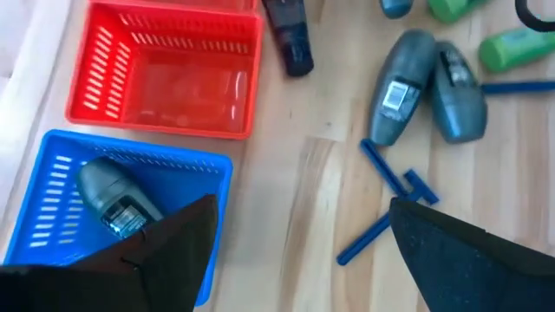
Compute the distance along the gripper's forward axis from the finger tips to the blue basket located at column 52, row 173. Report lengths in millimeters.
114 millimeters in the pointing direction.
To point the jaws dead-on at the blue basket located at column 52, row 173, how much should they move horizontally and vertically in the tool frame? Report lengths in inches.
You'd move 7.8 inches left and 1.4 inches down.
